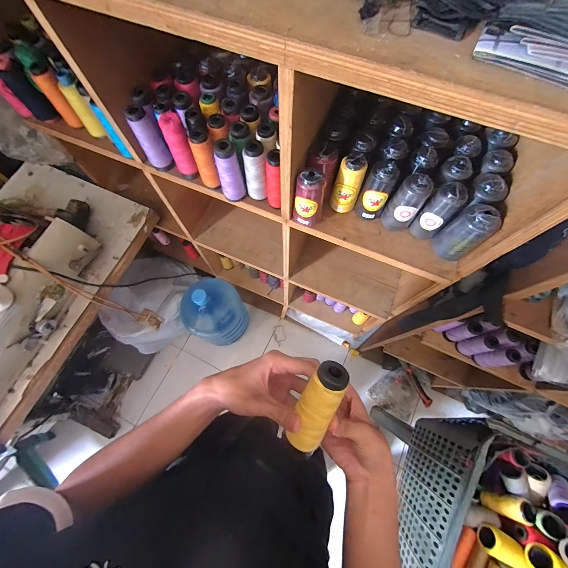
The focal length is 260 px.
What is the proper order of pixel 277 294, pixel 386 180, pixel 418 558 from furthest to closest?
pixel 277 294 → pixel 418 558 → pixel 386 180

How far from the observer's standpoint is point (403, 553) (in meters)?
0.604

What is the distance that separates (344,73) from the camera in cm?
24.1

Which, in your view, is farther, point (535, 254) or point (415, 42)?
point (535, 254)

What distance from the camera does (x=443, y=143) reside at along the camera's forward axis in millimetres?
427

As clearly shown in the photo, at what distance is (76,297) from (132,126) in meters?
0.521

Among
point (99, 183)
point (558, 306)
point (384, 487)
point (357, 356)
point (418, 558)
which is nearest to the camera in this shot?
point (384, 487)

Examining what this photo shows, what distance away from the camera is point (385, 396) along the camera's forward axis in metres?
1.270

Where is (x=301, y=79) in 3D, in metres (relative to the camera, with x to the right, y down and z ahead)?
(0.019, -0.218, 0.276)

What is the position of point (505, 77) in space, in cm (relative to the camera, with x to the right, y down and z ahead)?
(18.6, -17.3, 21.5)

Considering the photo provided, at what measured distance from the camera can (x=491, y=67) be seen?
0.220 meters

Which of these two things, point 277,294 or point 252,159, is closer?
point 252,159

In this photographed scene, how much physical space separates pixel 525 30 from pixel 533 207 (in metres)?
0.208

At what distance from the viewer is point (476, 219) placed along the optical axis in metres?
0.377

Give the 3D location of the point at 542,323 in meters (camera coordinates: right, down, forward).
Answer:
(0.472, 0.072, 0.470)

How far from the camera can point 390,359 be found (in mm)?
1265

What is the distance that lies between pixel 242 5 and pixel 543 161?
41.4 centimetres

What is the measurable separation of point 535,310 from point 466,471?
1.221 feet

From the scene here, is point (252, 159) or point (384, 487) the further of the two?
point (252, 159)

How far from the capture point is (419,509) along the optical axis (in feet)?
2.050

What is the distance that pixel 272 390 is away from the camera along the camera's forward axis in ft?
1.059

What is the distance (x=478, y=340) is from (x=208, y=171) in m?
0.754

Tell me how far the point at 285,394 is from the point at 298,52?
14.35 inches
